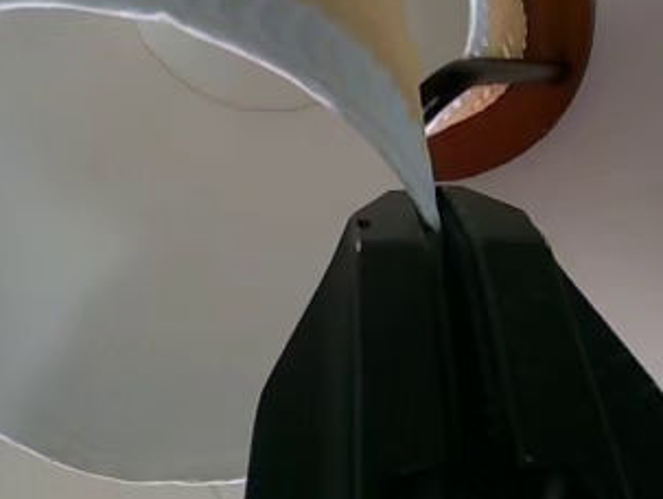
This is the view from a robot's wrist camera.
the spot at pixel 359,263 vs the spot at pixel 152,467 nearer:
The spot at pixel 359,263.
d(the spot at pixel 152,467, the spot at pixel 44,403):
0.016 m.
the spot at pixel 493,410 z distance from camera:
0.065 m.
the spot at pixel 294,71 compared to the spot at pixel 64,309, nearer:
The spot at pixel 294,71.
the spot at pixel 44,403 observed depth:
0.116 m.
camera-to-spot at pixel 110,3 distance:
0.083 m.
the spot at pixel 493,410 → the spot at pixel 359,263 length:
0.018 m.
